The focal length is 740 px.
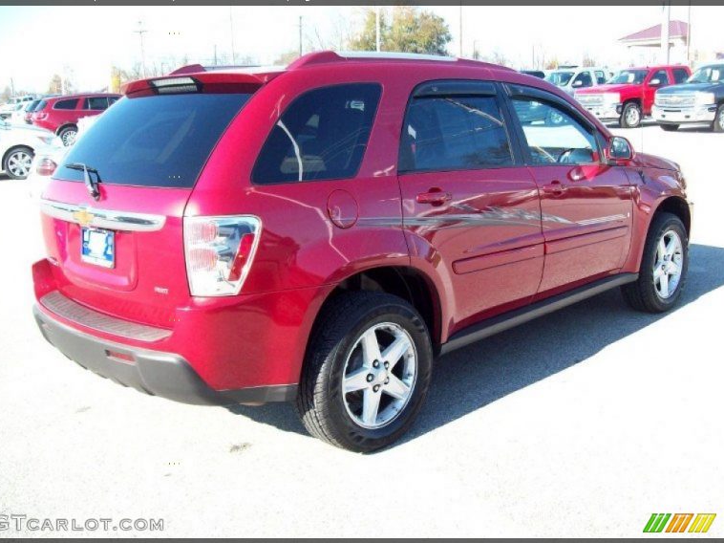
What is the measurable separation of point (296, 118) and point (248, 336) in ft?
3.29

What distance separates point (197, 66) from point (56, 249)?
48.1 inches

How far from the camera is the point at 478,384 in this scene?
442cm

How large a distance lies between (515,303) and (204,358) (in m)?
2.07

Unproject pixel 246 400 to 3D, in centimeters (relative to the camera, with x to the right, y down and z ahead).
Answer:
(-51, 57, 324)

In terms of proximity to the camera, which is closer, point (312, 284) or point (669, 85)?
point (312, 284)

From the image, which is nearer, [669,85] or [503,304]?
[503,304]

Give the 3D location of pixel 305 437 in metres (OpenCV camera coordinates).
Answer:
(-0.30, 0.86, 3.83)

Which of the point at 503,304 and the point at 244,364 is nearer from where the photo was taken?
the point at 244,364

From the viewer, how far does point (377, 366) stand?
3.60 metres

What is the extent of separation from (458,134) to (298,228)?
52.2 inches

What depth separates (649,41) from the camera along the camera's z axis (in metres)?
68.8

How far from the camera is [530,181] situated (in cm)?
435

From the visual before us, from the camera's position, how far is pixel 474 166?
13.3 feet

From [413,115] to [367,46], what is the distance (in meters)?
51.4

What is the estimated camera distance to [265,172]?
10.4 feet

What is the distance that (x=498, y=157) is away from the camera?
4233 mm

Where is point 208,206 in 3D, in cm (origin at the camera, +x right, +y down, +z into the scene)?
(-63, -27, 300)

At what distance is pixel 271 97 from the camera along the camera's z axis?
129 inches

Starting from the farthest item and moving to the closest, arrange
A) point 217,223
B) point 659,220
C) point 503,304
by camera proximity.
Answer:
point 659,220, point 503,304, point 217,223

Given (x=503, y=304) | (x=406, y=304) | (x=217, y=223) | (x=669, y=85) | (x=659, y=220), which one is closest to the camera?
(x=217, y=223)

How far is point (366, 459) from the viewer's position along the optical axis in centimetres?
359

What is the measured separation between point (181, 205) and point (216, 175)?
7.4 inches
